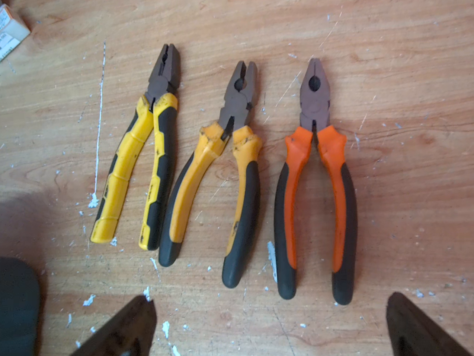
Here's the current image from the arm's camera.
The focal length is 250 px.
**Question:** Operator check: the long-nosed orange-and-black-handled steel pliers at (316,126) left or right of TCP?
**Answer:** right

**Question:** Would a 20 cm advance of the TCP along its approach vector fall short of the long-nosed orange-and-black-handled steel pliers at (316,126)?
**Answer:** No.

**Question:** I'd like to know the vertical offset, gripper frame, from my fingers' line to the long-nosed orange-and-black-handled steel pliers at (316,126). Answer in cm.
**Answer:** 2.8 up

